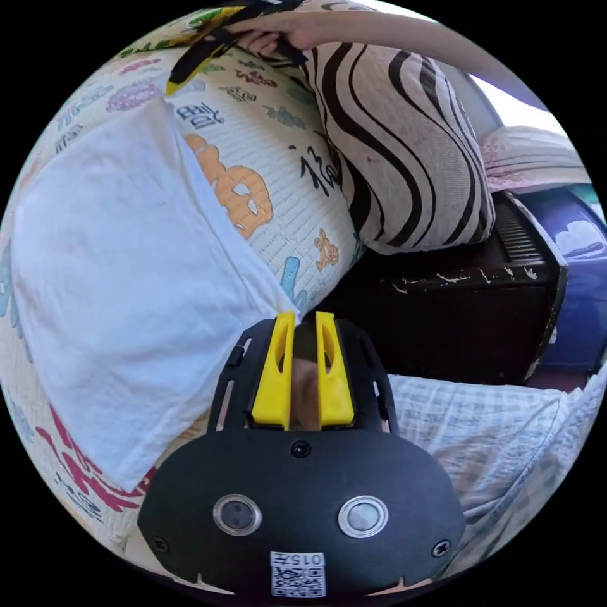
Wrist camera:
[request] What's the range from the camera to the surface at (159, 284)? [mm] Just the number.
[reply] 111
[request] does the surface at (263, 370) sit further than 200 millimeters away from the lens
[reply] No.
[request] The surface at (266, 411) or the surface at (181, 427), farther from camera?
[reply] surface at (181, 427)
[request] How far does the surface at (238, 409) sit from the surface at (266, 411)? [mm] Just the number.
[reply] 12
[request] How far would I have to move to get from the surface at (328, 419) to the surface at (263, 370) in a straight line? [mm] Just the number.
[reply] 37
